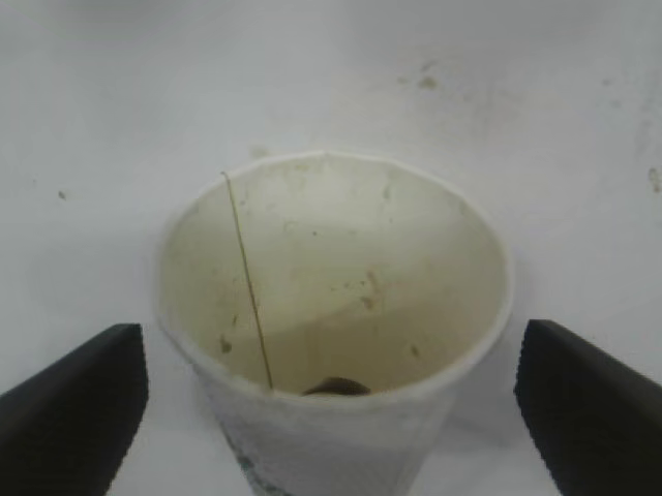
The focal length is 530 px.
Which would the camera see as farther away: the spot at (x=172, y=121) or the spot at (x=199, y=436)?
The spot at (x=199, y=436).
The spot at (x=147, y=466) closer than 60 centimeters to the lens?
Yep.
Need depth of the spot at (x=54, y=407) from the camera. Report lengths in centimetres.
8.6 centimeters.
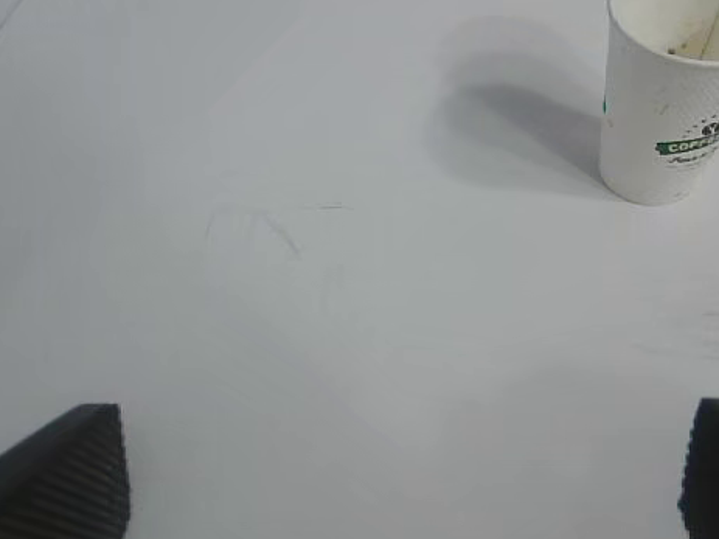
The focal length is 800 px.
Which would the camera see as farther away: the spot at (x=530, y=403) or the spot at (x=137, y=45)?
The spot at (x=137, y=45).
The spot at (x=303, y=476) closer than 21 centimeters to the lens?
Nope.
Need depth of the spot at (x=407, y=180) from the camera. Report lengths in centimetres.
48.4 centimeters.
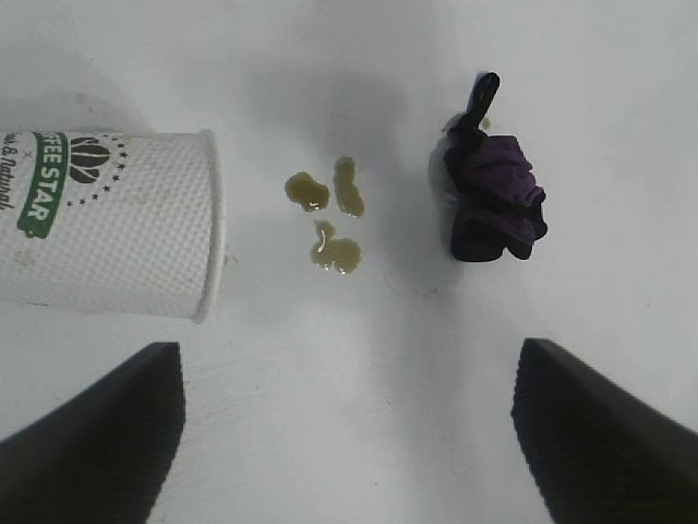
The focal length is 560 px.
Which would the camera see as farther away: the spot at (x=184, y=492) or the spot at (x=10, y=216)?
The spot at (x=184, y=492).
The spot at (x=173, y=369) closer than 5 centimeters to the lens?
Nope.
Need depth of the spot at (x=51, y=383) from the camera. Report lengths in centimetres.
26.9 centimeters.
